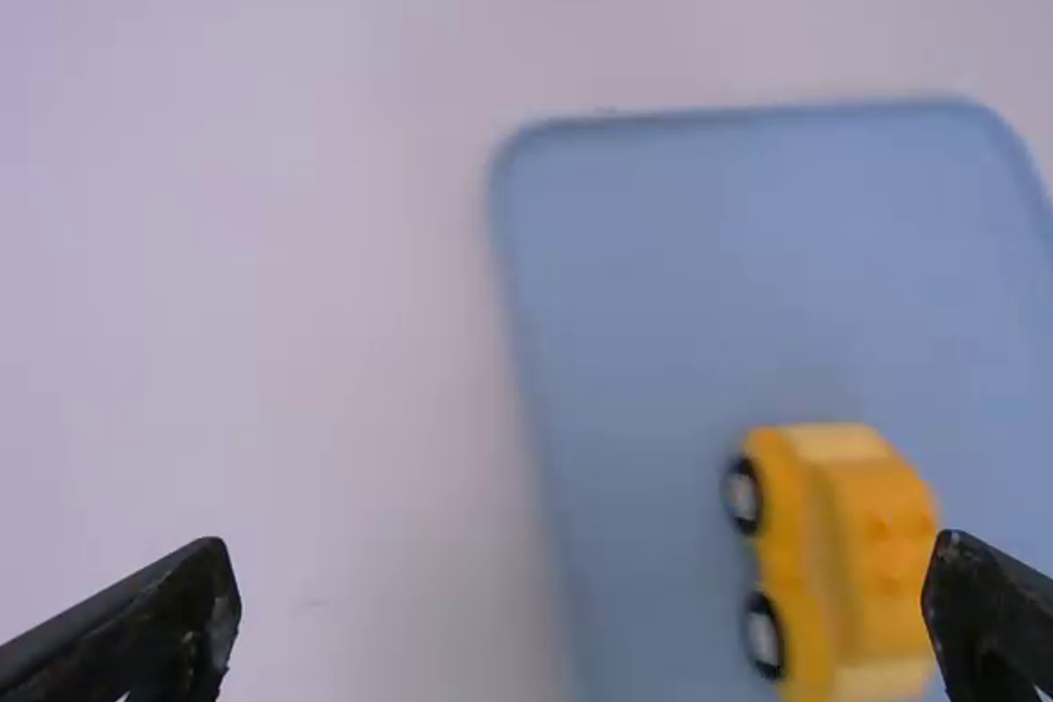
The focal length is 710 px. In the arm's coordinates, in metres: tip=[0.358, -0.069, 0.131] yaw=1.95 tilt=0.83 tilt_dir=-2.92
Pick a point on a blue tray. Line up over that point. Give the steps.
Blue tray: pixel (692, 283)
Where the gripper would land: (503, 580)
Gap right in the image ≈ 0.075 m
Gap up in the image ≈ 0.118 m
Image right, in the arm's axes = (cos(yaw), sin(yaw)) = (cos(1.95), sin(1.95)) = (-0.370, 0.929)
Image up, in the arm's axes = (-sin(yaw), cos(yaw)) = (-0.929, -0.370)
Move = gap right * image right + gap up * image up = 0.075 * (-0.370, 0.929) + 0.118 * (-0.929, -0.370) = (-0.137, 0.026) m
Target = tip + move = (0.358, -0.069) + (-0.137, 0.026) = (0.221, -0.043) m
Distance to move = sqrt((-0.137)^2 + 0.026^2) = 0.139 m
Lined up already (within 0.02 m)? 0.139 >= 0.02, so no
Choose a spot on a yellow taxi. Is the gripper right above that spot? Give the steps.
Yellow taxi: pixel (843, 569)
Where the gripper would land: (503, 580)
Gap right in the image ≈ 0.101 m
Gap up in the image ≈ 0.002 m
Image right, in the arm's axes = (cos(yaw), sin(yaw)) = (cos(1.95), sin(1.95)) = (-0.370, 0.929)
Image up, in the arm's axes = (-sin(yaw), cos(yaw)) = (-0.929, -0.370)
Move = gap right * image right + gap up * image up = 0.101 * (-0.370, 0.929) + 0.002 * (-0.929, -0.370) = (-0.039, 0.093) m
Target = tip + move = (0.358, -0.069) + (-0.039, 0.093) = (0.319, 0.024) m
Distance to move = sqrt((-0.039)^2 + 0.093^2) = 0.101 m
Lined up (within 0.02 m)? 0.101 >= 0.02, so no
